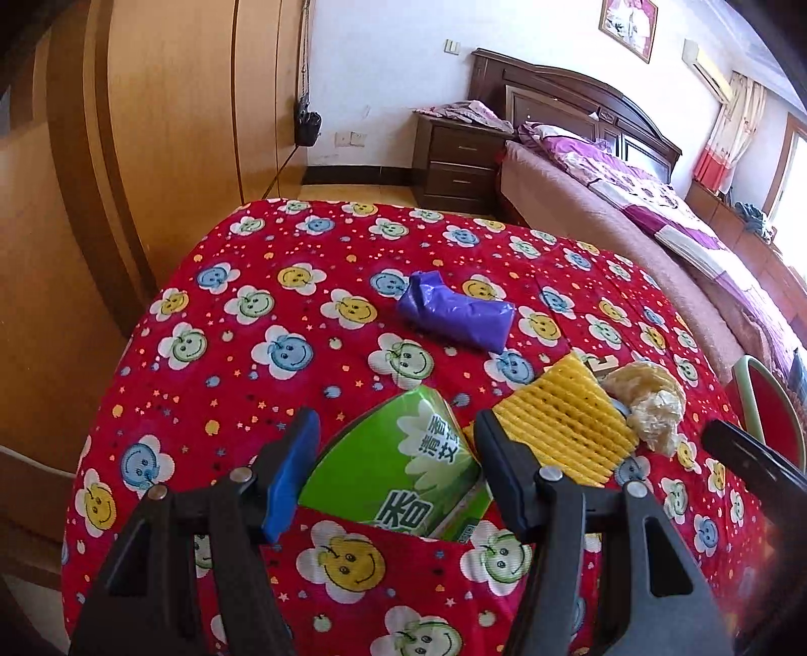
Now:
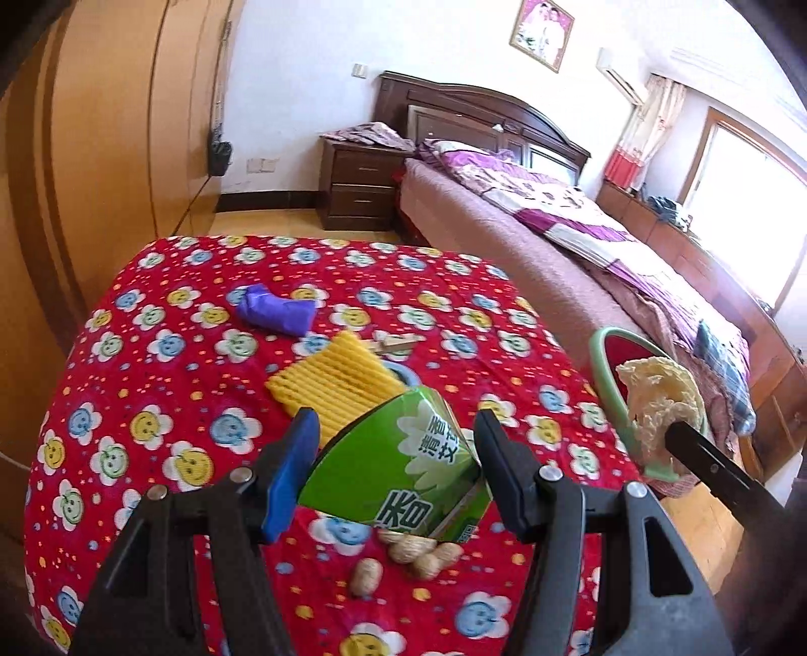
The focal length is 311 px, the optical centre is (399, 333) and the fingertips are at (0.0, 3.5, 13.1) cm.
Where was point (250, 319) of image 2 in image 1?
[422, 321]
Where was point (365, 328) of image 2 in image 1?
[559, 344]
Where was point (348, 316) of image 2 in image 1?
[535, 324]
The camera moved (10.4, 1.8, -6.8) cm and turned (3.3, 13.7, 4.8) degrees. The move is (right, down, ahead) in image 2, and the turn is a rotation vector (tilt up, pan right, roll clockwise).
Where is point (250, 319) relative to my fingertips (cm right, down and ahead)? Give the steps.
Match in image 1: (422, 321)
Lens distortion: too large to triangulate
Depth by eye ≈ 26.6 cm
Right of the camera ≈ -13.9 cm
Down from the camera ≈ -1.4 cm
From the fingertips = (right, down, depth) − fingertips = (-13.9, -1.4, 26.6) − (0.0, 3.5, 13.1) = (-13.9, -4.9, 13.5) cm
Would closing now pinch that exact spot? no
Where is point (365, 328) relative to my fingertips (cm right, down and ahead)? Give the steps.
Match in image 1: (559, 344)
Lens distortion: too large to triangulate
Depth by eye ≈ 31.0 cm
Right of the camera = (x − centre x) × depth / focal length = (365 − 399) × 31.0 / 311 = -3.4 cm
Down from the camera = (y − centre y) × depth / focal length = (328 − 333) × 31.0 / 311 = -0.5 cm
From the fingertips = (right, down, depth) − fingertips = (-3.4, -0.5, 31.0) − (0.0, 3.5, 13.1) = (-3.4, -4.0, 17.9) cm
Would closing now pinch that exact spot? no
